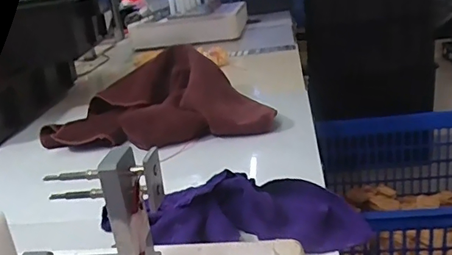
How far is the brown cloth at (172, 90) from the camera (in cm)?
74.0
